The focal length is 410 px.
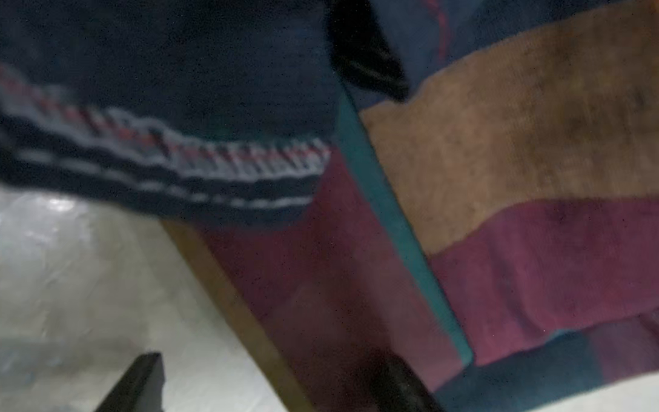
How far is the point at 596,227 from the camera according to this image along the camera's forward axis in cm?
9.8

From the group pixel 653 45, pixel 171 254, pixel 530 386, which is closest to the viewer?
pixel 653 45

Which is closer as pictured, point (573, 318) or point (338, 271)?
point (338, 271)

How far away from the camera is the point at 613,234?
0.098 metres

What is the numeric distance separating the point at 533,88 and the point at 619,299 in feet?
0.175

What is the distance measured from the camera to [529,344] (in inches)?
4.62

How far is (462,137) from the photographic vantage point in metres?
0.093

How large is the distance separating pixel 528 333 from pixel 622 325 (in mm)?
29

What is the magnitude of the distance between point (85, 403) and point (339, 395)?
0.063 meters

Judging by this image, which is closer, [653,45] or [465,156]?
[653,45]

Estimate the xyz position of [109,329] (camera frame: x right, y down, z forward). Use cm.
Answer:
(-5.4, 2.8, 9.6)

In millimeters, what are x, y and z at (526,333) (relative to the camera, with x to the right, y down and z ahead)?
(47, 28, 113)

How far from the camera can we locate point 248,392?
115mm

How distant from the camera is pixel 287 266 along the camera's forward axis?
9.1 cm

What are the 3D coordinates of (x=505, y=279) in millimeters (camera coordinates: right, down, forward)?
(40, 15, 107)

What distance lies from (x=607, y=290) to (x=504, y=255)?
2.4 cm

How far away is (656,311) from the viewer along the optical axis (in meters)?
0.121

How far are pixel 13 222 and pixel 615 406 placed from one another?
0.633 ft

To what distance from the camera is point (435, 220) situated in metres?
0.100

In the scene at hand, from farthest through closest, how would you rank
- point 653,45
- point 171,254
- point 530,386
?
point 530,386 > point 171,254 > point 653,45

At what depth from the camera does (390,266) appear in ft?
0.321
